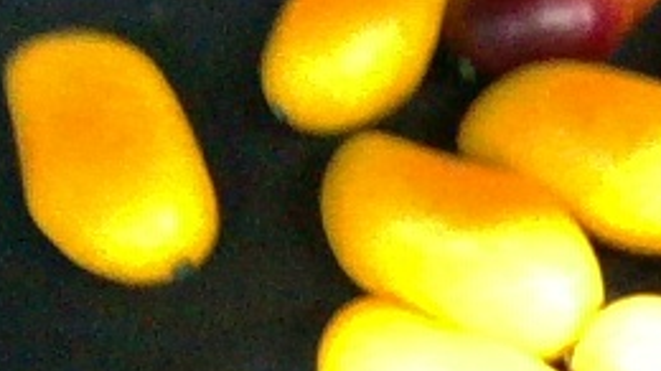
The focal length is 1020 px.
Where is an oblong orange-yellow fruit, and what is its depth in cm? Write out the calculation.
Location: (113, 166)
Opposite edges: (20, 174), (195, 139)
Size in the image = √((195 − 20)² + (174 − 139)²) = 178 px
Actual size ≈ 6.4 cm
Distance from the camera = focal length × actual size / size in the image = 1020 × 6.4 / 178 = 36.7 cm
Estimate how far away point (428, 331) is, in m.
0.349
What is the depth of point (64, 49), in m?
0.393
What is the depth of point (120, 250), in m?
0.358
